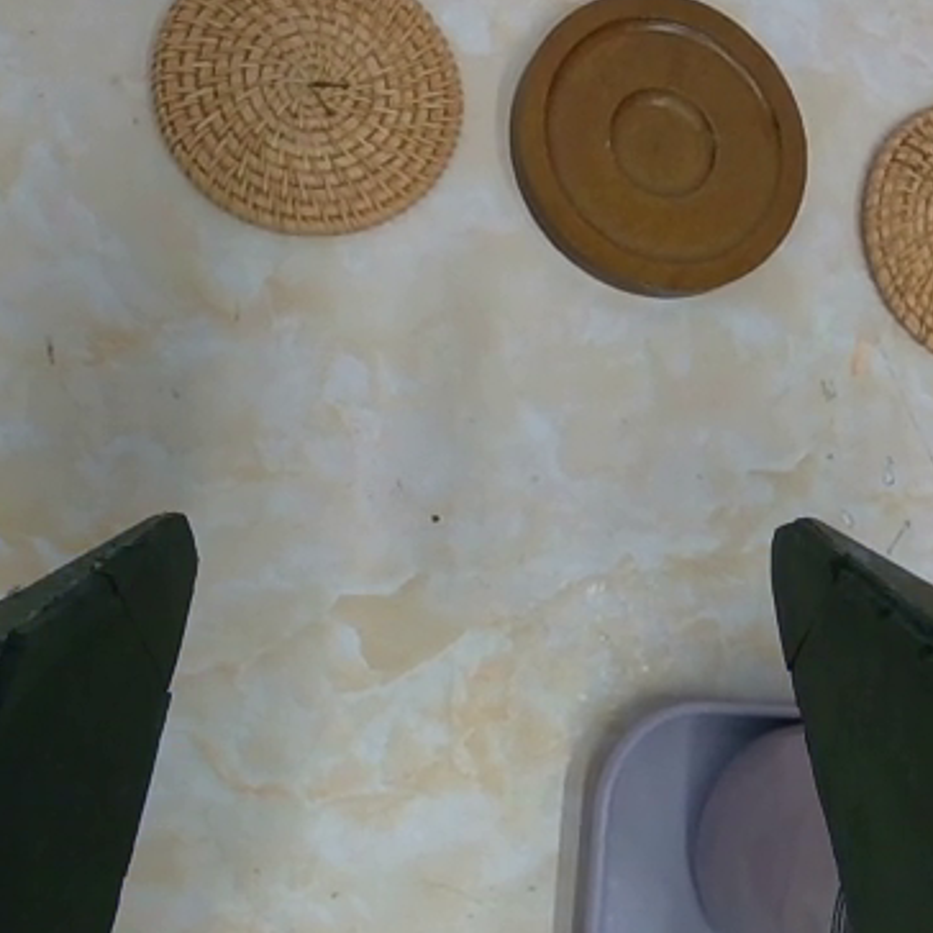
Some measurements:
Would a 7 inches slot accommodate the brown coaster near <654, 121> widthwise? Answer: Yes
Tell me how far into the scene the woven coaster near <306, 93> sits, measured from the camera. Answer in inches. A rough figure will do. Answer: The z-distance from the camera to the woven coaster near <306, 93> is 13 inches.
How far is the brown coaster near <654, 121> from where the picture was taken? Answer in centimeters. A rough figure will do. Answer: The distance between the lens and the brown coaster near <654, 121> is 35 centimeters.
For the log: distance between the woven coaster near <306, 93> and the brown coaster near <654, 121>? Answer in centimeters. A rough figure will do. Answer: As the crow flies, the woven coaster near <306, 93> to the brown coaster near <654, 121> is 12 centimeters.
